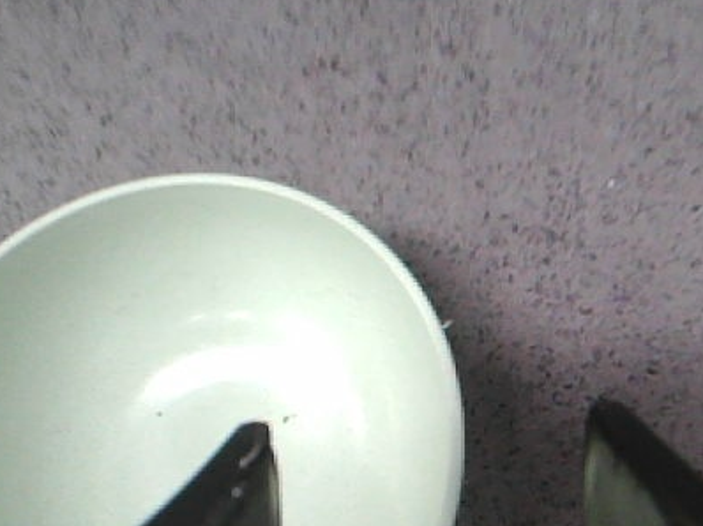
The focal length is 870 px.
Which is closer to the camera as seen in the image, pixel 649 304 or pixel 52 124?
pixel 649 304

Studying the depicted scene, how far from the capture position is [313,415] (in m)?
0.26

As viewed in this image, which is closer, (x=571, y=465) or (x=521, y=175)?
(x=571, y=465)

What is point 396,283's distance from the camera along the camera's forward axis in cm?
21.2

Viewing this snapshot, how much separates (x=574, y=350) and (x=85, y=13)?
0.697ft

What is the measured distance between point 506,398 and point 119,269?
0.380ft

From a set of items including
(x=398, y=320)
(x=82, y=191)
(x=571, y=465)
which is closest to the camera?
(x=398, y=320)

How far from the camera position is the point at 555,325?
25.7cm

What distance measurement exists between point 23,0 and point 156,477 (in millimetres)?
186

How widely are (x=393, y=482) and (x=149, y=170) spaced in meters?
0.13

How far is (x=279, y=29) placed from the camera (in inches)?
12.28

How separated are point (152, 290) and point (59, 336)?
0.090 feet

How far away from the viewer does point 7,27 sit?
0.33 meters

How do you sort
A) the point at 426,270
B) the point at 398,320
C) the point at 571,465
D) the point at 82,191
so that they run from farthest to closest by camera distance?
1. the point at 82,191
2. the point at 426,270
3. the point at 571,465
4. the point at 398,320

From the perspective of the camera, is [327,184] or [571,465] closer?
[571,465]

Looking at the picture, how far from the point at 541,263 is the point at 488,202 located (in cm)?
2.7

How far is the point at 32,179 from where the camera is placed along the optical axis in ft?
0.98

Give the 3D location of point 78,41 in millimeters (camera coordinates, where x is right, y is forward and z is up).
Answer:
(-97, 320, 79)

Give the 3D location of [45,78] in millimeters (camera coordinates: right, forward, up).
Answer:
(-107, 315, 65)

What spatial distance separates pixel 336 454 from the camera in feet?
0.82

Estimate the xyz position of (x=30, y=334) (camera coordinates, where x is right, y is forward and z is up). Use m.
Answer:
(-0.086, 0.245, -0.019)

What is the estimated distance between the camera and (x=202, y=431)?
0.853 ft

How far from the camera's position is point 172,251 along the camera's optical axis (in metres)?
0.25
